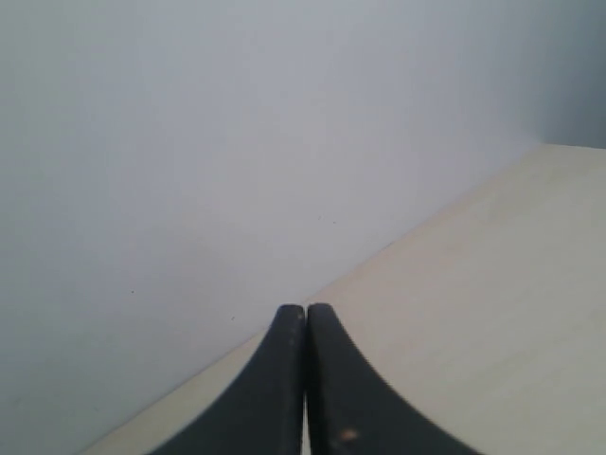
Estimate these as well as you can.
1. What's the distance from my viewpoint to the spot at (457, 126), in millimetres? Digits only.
603
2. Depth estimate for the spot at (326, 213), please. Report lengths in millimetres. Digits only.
601
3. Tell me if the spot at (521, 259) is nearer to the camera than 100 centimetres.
yes
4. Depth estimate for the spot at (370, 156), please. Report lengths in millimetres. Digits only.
587
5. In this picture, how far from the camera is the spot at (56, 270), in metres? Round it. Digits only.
0.54
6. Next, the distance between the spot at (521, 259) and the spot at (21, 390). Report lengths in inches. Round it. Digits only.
24
